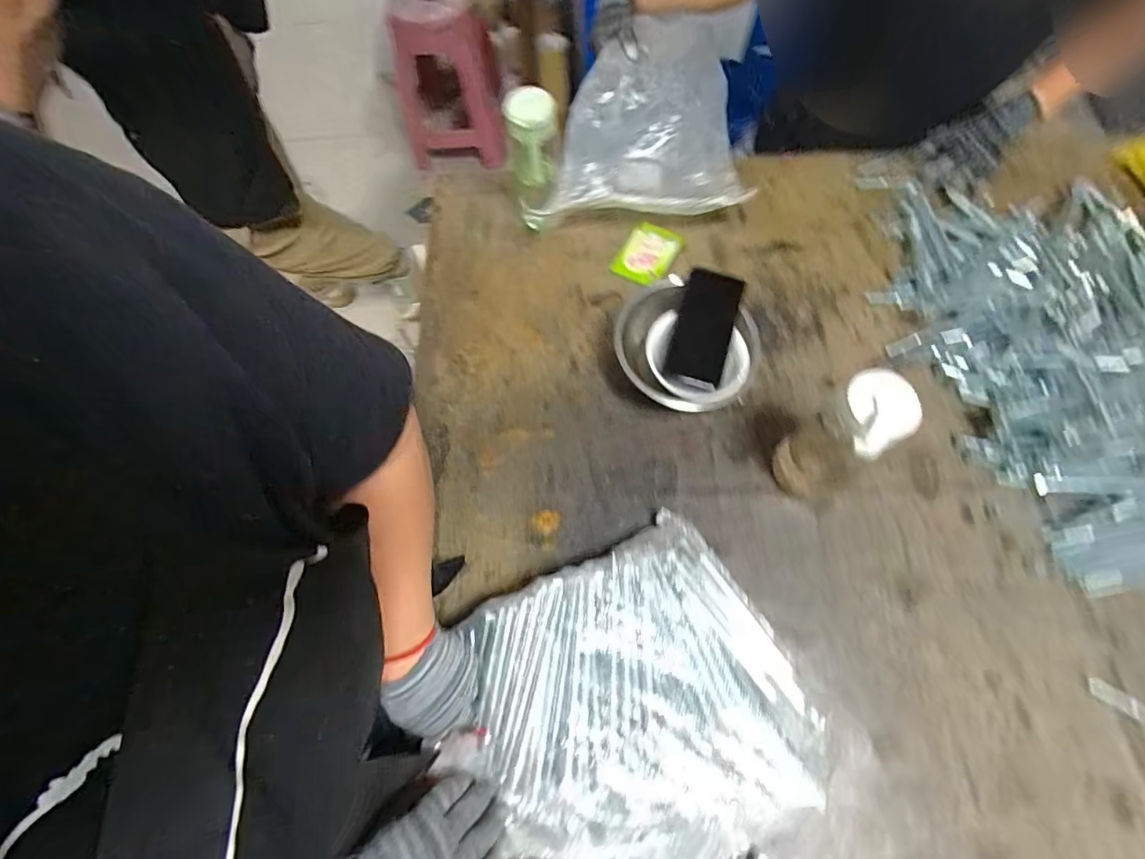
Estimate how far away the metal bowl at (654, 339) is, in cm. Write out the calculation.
Opposite edges: (612, 341), (760, 341)
Physical span ≈ 20.1 cm
Span in the image = 760 - 612 = 148 px
Focal length ≈ 510 px
Distance from the camera = focal length * physical span / span in the image = 510 * 20.1 / 148 = 69.3 cm
